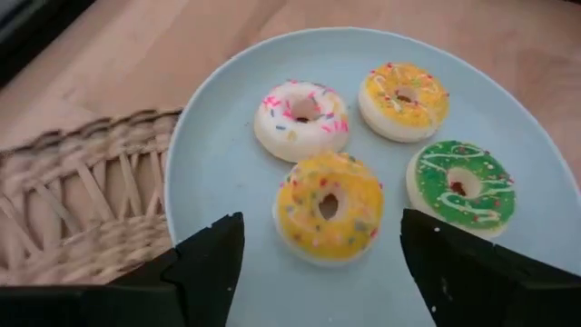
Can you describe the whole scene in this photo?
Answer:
A light blue plate holds four small toy-like donuts with yellow, white and green tops. A woven item sits to the left on a brownish surface, and two black gripper fingers reach in from the bottom.
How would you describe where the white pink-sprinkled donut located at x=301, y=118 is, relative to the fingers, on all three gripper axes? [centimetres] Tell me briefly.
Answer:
Estimate: 0.6 cm to the left, 3.0 cm up and 3.7 cm forward.
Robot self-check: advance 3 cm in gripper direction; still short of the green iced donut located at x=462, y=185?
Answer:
no
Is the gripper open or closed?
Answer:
The gripper is open, with a wide gap between its two fingers.
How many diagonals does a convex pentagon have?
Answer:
A convex pentagon has five diagonals.
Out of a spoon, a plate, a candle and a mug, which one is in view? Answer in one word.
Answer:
Plate
